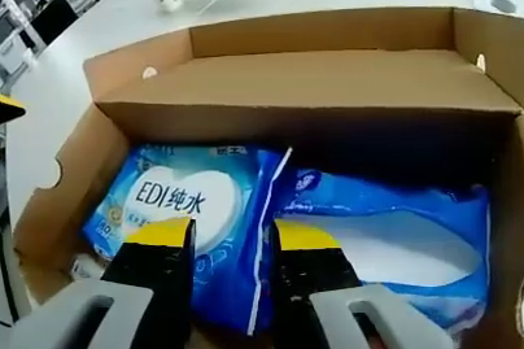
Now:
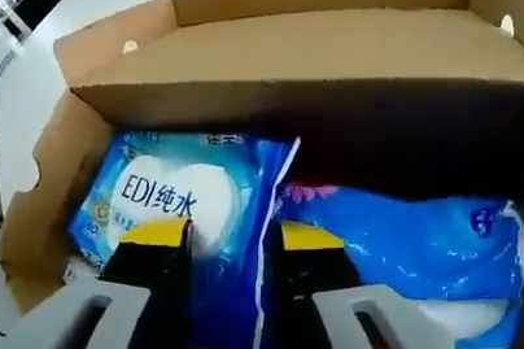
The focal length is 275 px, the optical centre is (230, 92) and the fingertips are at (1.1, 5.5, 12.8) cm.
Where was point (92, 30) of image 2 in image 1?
[116, 54]
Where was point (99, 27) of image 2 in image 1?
[121, 53]
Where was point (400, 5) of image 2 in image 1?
[392, 46]
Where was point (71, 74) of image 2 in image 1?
[96, 91]
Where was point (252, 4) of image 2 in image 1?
[263, 42]
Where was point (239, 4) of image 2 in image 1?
[251, 41]
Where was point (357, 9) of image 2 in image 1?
[354, 50]
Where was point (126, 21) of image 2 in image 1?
[146, 49]
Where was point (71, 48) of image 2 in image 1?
[97, 69]
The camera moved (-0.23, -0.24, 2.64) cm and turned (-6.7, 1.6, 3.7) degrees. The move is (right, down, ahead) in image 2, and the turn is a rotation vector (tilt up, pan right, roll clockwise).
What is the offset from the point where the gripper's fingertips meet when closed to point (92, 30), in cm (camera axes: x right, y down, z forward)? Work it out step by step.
Same point in image 1: (116, 54)
Lens distortion: too large to triangulate
Depth ≈ 21.9 cm
Right of the camera ≈ -12.3 cm
Down from the camera ≈ -5.5 cm
From the fingertips = (right, down, depth) − fingertips = (-12.3, -5.5, 21.9) − (1.1, 5.5, 12.8) = (-13.4, -11.0, 9.1) cm
Between the fingers? no
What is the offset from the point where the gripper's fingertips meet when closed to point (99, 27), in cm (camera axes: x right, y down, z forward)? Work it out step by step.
Same point in image 1: (121, 53)
Lens distortion: too large to triangulate
Depth ≈ 22.5 cm
Right of the camera ≈ -12.0 cm
Down from the camera ≈ -5.8 cm
From the fingertips = (right, down, depth) − fingertips = (-12.0, -5.8, 22.5) − (1.1, 5.5, 12.8) = (-13.1, -11.3, 9.7) cm
Between the fingers? no
